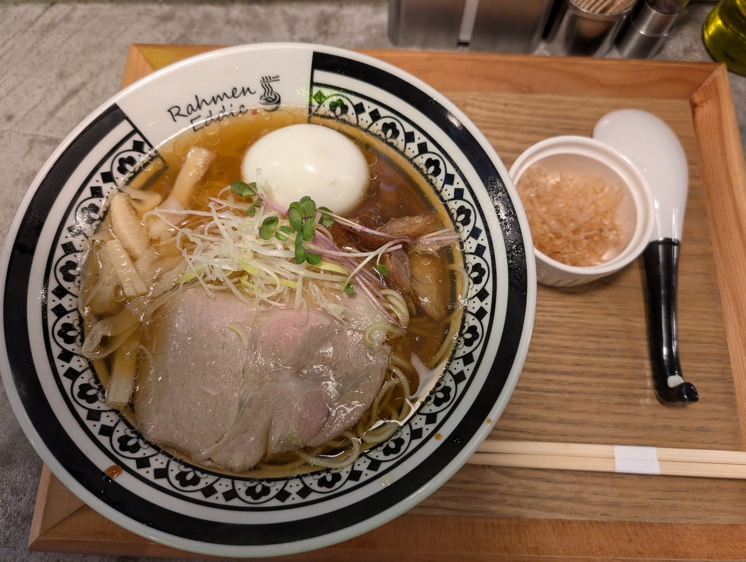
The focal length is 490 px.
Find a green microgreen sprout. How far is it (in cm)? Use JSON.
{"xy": [307, 226], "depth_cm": 21.6}
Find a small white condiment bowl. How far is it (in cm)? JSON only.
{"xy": [609, 173], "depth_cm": 24.8}
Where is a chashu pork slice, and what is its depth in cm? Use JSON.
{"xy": [254, 377], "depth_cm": 21.6}
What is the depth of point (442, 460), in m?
0.18
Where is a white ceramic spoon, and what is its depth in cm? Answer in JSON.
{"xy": [665, 234], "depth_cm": 24.7}
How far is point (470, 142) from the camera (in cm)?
21.2
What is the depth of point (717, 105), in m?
0.27
